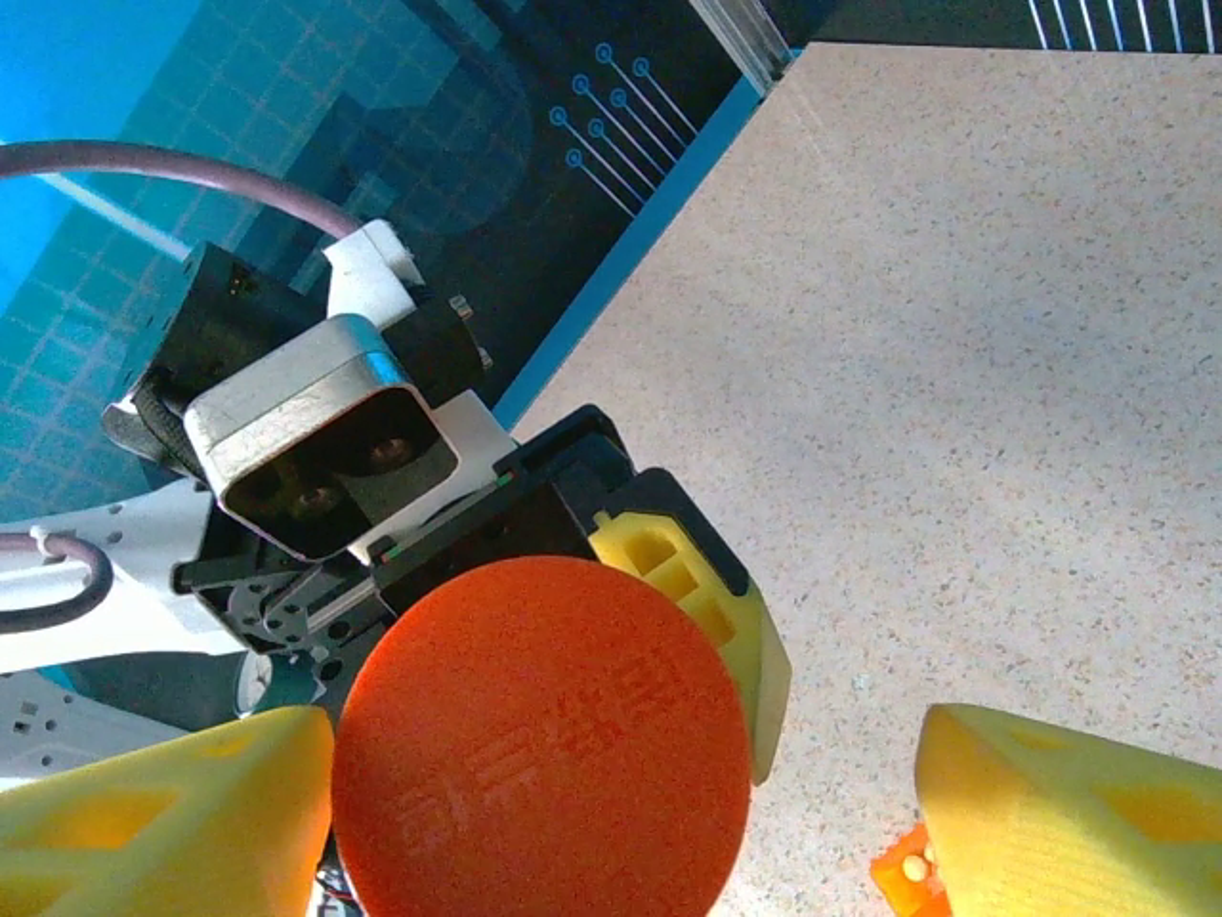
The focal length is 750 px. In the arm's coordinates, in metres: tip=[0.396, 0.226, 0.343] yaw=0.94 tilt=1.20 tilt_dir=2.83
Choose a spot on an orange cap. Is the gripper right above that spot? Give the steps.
Orange cap: at (545, 759)
Where the gripper would land: (624, 743)
Offset right in the image ≈ -0.002 m
Offset up in the image ≈ -0.004 m
Image right, in the arm's axes = (cos(yaw), sin(yaw)) = (cos(0.94), sin(0.94)) = (0.590, 0.808)
Image up, in the arm's axes = (-sin(yaw), cos(yaw)) = (-0.808, 0.590)
Move = offset right * image right + offset up * image up = -0.002 * (0.590, 0.808) + (-0.004) * (-0.808, 0.590) = (0.002, -0.004) m
New position = tip + move = (0.396, 0.226) + (0.002, -0.004) = (0.398, 0.222) m
Distance to move = sqrt(0.002^2 + (-0.004)^2) = 0.004 m
Lined up (within 0.02 m)? 0.004 < 0.02, so yes
